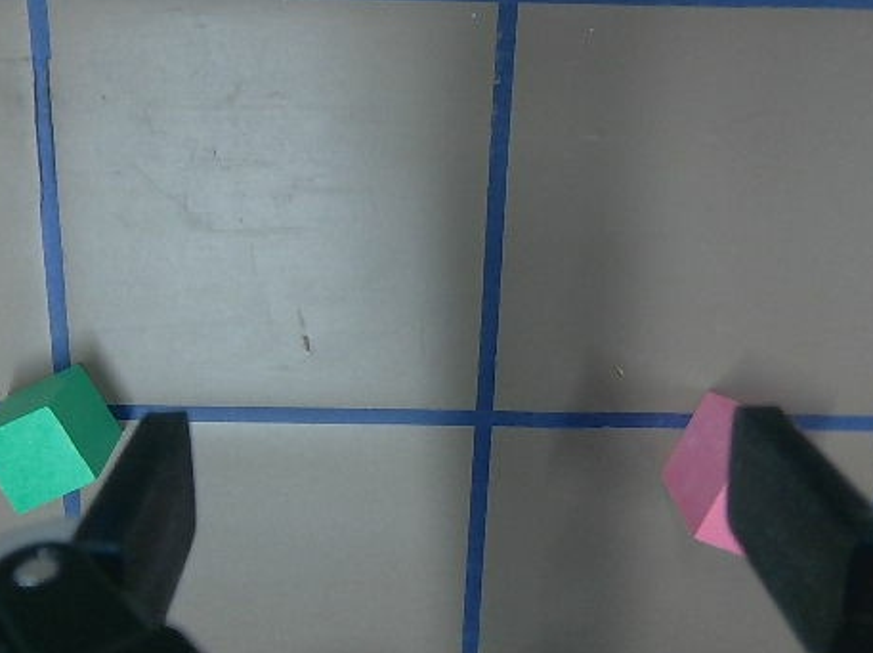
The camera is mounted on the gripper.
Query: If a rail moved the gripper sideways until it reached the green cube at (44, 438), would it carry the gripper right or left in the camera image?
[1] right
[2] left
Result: [2]
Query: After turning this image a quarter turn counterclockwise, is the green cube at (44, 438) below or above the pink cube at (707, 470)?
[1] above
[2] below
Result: [2]
